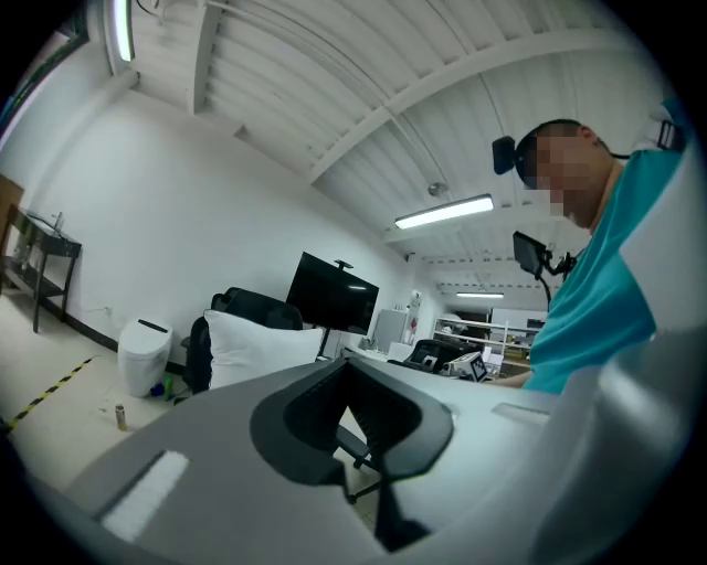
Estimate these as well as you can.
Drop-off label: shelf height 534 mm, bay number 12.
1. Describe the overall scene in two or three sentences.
This is a wide-angle view of an indoor workspace with white walls and a white ribbed ceiling lit by long lights. A person in a teal top stands on the right with a device strapped to their head, while office chairs, a large dark screen and shelves are further back. Black gripper jaws are in the foreground.
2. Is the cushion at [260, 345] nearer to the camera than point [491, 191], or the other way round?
The cushion at [260, 345]
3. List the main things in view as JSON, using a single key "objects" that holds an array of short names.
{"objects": ["person", "office chairs", "white cushion", "large black screen", "white bin", "dark side table", "can", "shelves", "ceiling lights", "black gripper jaws"]}
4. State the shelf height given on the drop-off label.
534 mm
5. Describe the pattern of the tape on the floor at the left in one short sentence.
The tape has alternating yellow and black stripes.
